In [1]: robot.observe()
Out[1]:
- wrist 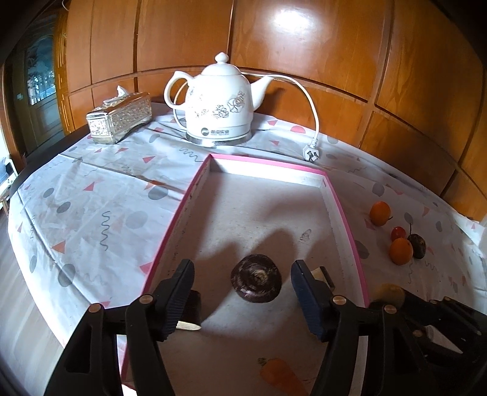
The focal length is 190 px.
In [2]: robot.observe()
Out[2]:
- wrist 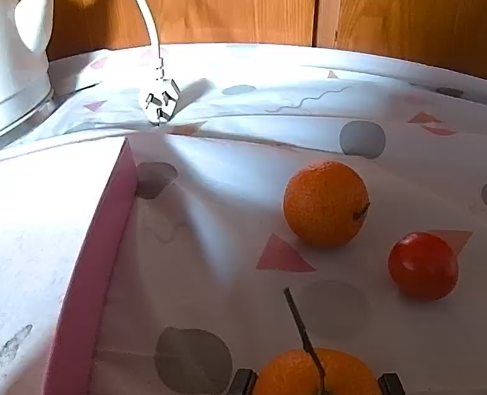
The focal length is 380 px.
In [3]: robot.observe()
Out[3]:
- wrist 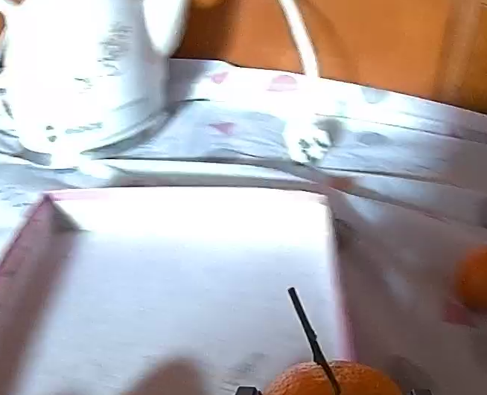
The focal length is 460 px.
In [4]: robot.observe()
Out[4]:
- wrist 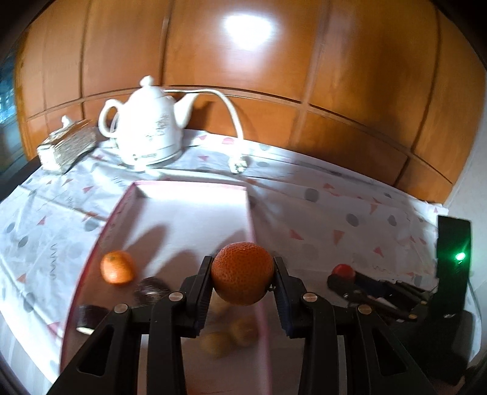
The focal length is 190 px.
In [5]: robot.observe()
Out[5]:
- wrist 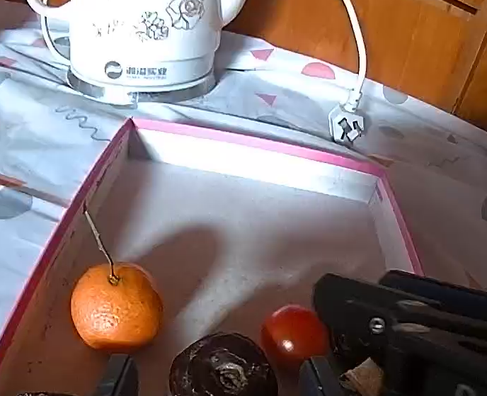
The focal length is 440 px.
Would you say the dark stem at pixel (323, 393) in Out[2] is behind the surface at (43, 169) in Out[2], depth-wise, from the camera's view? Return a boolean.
false

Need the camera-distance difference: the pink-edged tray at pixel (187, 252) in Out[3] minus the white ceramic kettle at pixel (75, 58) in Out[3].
-6.3 centimeters

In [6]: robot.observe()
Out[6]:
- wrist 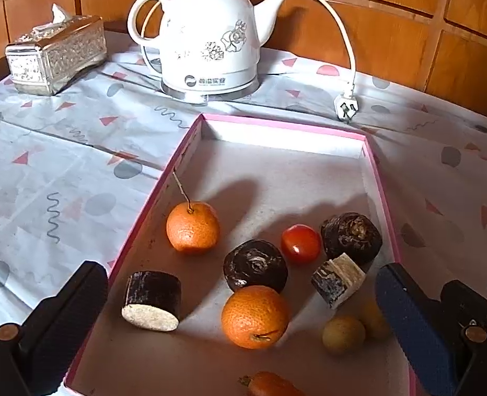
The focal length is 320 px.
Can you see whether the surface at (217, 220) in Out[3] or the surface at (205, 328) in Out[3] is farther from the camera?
the surface at (217, 220) in Out[3]

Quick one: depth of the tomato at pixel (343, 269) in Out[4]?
18.4 centimeters

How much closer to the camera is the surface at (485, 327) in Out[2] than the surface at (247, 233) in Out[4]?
11.6 centimeters

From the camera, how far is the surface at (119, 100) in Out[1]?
34.0 centimeters

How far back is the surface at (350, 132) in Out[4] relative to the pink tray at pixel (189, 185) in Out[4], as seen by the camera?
13.0 centimeters

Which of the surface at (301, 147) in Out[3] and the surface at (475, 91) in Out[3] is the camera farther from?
the surface at (475, 91) in Out[3]

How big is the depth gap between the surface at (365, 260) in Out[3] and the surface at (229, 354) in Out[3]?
5.9 centimeters

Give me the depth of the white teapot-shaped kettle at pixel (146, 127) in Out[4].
30.2 centimeters

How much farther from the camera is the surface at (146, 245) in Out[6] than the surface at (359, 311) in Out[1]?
16.8 centimeters

